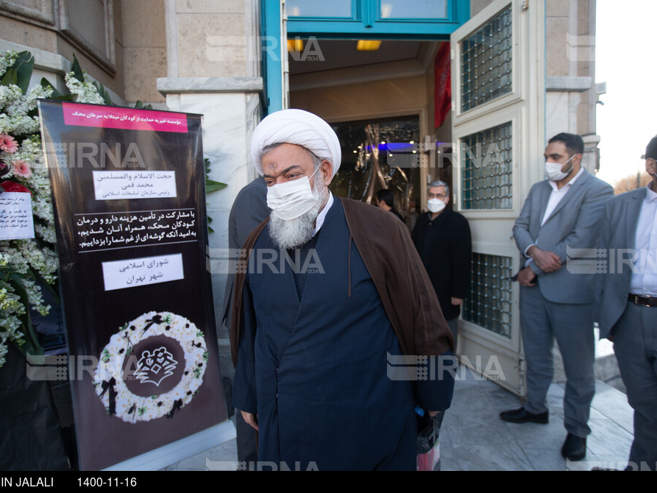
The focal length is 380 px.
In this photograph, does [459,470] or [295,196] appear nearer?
[295,196]

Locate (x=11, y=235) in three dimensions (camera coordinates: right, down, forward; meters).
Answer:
(-1.71, -0.06, 2.02)

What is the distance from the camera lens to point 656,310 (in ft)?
6.36

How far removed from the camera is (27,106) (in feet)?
7.05

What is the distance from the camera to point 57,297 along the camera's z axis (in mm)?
2306

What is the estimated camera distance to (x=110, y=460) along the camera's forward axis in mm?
2284

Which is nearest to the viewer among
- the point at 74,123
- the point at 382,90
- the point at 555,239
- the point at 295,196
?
the point at 295,196

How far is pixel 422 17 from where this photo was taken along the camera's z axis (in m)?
3.86

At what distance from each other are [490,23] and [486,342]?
2.85 m

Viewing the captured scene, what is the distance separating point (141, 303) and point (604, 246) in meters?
2.80

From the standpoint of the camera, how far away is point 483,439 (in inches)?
105

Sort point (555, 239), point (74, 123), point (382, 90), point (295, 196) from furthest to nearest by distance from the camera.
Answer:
point (382, 90) > point (555, 239) > point (74, 123) > point (295, 196)

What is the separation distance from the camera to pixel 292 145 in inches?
53.3

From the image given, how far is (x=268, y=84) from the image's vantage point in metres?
3.35

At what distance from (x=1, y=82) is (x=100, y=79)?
1187 mm

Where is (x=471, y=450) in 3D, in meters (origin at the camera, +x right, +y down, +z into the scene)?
(0.96, 1.36, 2.56)

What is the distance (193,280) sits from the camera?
102 inches

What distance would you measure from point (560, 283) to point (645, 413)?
0.83 metres

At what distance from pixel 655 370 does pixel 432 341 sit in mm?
1489

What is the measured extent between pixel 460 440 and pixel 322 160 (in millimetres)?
2298

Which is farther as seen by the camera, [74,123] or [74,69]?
[74,69]

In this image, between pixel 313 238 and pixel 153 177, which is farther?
pixel 153 177

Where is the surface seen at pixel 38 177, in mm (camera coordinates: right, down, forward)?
(-1657, -393, 2140)
